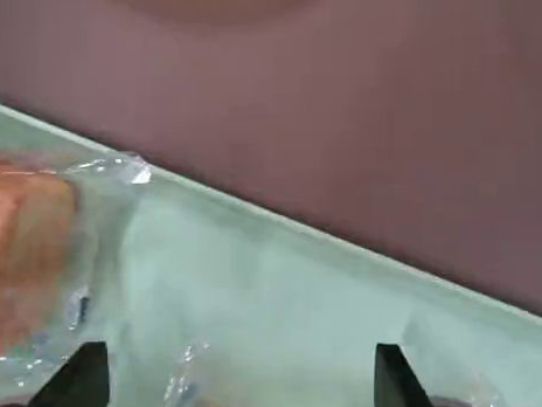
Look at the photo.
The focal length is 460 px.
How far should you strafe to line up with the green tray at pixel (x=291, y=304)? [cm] right by 1.8 cm
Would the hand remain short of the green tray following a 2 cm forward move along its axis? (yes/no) yes
